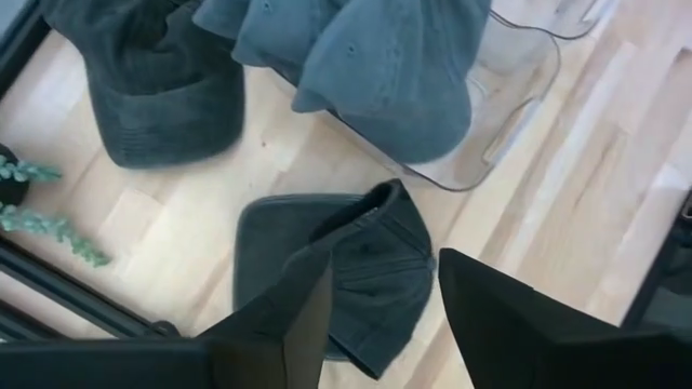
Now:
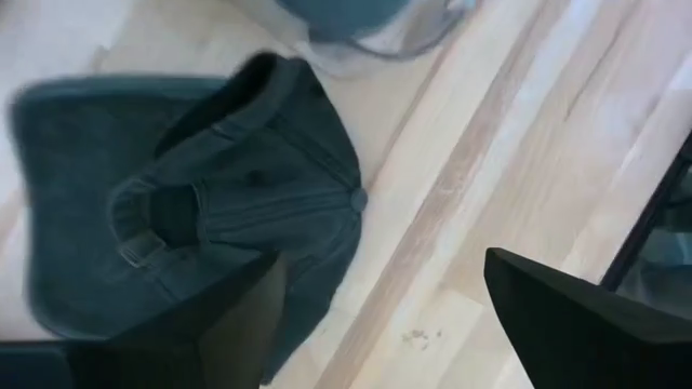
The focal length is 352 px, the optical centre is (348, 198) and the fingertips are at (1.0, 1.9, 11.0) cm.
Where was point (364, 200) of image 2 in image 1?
[434, 263]
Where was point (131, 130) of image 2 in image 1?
[305, 220]
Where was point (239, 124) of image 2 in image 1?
[368, 219]
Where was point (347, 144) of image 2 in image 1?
[422, 227]
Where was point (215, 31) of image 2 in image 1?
[345, 160]
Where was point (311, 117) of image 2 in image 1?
[400, 211]
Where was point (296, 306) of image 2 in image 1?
[387, 335]
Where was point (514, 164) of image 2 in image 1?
[537, 241]
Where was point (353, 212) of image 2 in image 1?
[427, 271]
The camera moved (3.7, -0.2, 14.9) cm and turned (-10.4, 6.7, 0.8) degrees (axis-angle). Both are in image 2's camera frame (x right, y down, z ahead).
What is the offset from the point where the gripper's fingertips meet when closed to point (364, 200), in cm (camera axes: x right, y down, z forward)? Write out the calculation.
In image 1: (434, 263)
Lens distortion: small
Corrected for the turn = (434, 263) rotated by (10.4, -6.7, -0.8) degrees = (391, 197)
Parallax in x = 391 - 364 = 27 px
Pixels from centre = 391 - 348 = 43 px
Depth = (focal length * move right - pixels from centre * move ahead) / parallax = (352 * 3.7 - 43 * 14.9) / 27 = (1302.4 - 640.7) / 27 = 661.7 / 27 = 24.5 cm
Right of the camera = (x - centre x) * depth / focal length = (364 - 348) * 24.5 / 352 = 1.1 cm
Down from the camera = (y - centre y) * depth / focal length = (200 - 198) * 24.5 / 352 = 0.1 cm
Offset = (right, down, depth) - fingertips = (1.1, 0.1, 24.5) - (1.0, 1.9, 11.0) = (0.1, -1.8, 13.5) cm
Between the fingers? no
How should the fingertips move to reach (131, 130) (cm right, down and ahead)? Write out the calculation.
In image 1: (305, 220)
Lens distortion: small
Corrected for the turn = (305, 220) rotated by (10.4, -6.7, -0.8) degrees = (262, 157)
Parallax in x = 262 - 131 = 131 px
Pixels from centre = 262 - 348 = -86 px
Depth = (focal length * move right - pixels from centre * move ahead) / parallax = (352 * 3.7 - (-86) * 14.9) / 131 = (1302.4 - (-1281.4)) / 131 = 2583.8 / 131 = 19.7 cm
Right of the camera ≈ -12.3 cm
Down from the camera ≈ -3.9 cm
Offset = (right, down, depth) - fingertips = (-12.3, -3.9, 19.7) - (1.0, 1.9, 11.0) = (-13.3, -5.8, 8.7) cm
Between the fingers? no
